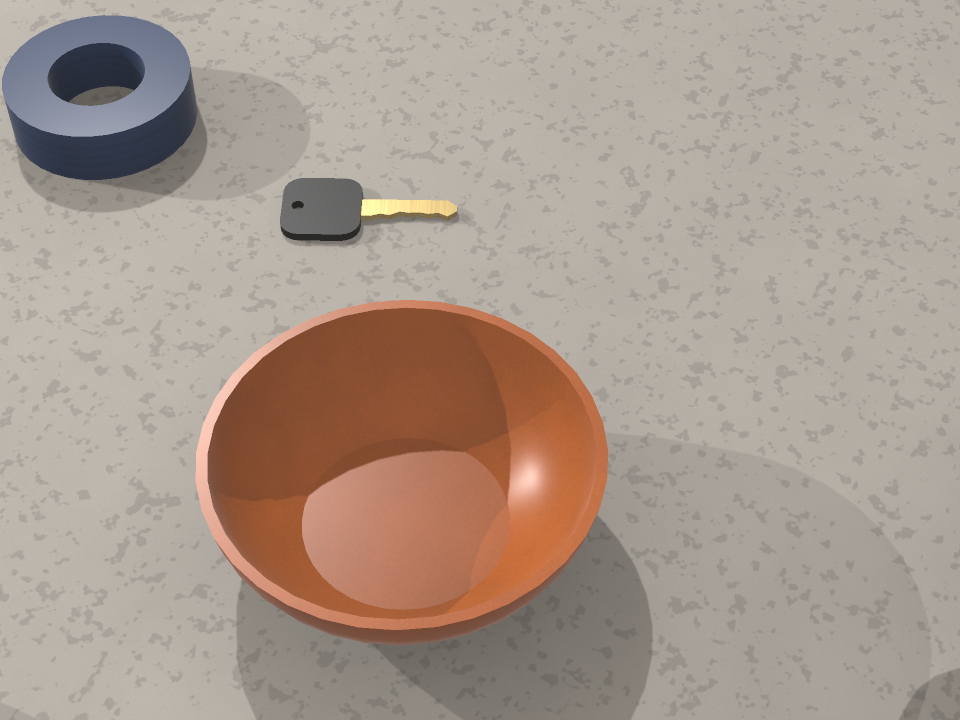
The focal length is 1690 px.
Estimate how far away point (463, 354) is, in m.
0.477
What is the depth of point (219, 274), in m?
0.527
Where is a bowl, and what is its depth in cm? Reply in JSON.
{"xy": [402, 470], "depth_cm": 47.3}
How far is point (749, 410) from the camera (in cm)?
49.2
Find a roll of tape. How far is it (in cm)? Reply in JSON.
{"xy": [105, 128], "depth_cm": 54.2}
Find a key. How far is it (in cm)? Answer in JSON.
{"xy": [344, 209], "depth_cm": 54.2}
